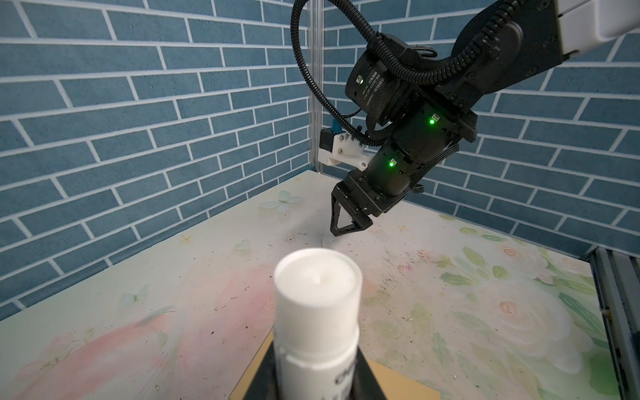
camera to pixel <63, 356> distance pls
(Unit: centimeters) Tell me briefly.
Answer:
I'd say 30.8cm.
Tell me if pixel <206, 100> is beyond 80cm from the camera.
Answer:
nope
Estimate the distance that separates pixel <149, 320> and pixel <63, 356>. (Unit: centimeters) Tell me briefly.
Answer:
The distance is about 10.5cm.
